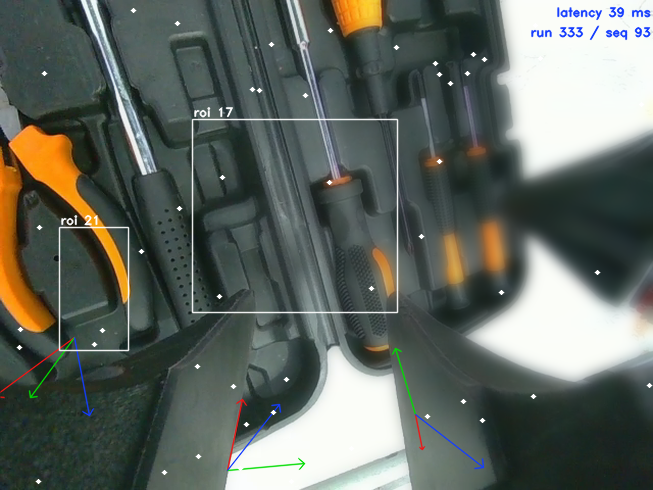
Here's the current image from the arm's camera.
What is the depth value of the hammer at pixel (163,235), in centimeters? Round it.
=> approximately 18 centimetres
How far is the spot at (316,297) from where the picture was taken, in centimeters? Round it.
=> approximately 20 centimetres
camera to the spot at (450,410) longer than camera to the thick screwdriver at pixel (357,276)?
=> no
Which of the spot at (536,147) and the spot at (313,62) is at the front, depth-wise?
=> the spot at (313,62)
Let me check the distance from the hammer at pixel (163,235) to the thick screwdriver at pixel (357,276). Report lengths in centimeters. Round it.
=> approximately 10 centimetres
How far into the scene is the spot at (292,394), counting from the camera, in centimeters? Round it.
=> approximately 21 centimetres
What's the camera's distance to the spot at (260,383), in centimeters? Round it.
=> approximately 22 centimetres
